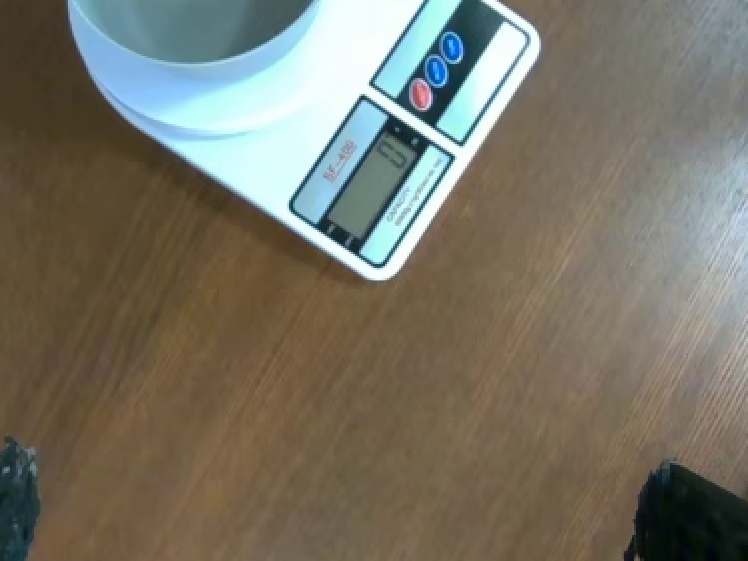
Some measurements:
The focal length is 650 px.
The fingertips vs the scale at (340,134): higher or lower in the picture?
lower
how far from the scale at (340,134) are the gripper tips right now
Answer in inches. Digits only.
9.6
